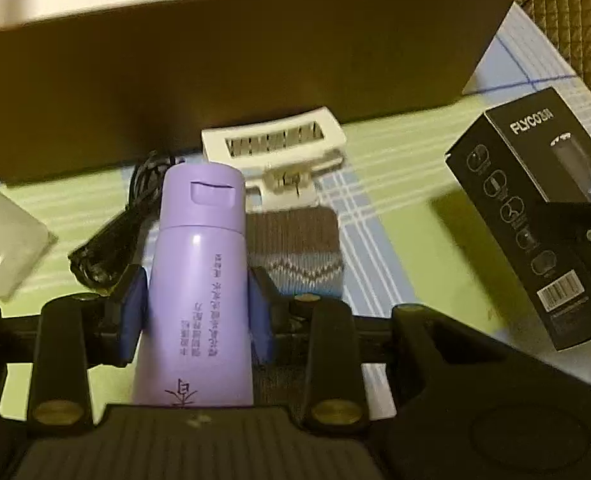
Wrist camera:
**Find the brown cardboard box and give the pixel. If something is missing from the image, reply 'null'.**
(211, 75)

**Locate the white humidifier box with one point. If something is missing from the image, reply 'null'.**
null

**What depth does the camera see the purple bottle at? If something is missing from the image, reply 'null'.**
About 0.135m

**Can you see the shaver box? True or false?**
True

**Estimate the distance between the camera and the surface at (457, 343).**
About 0.091m

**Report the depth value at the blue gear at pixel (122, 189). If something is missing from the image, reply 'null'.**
null

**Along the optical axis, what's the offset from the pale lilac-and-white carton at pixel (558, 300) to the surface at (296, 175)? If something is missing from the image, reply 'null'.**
null

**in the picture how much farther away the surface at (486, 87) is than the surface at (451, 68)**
About 0.067m

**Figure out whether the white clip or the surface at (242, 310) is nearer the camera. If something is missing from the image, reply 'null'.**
The surface at (242, 310)

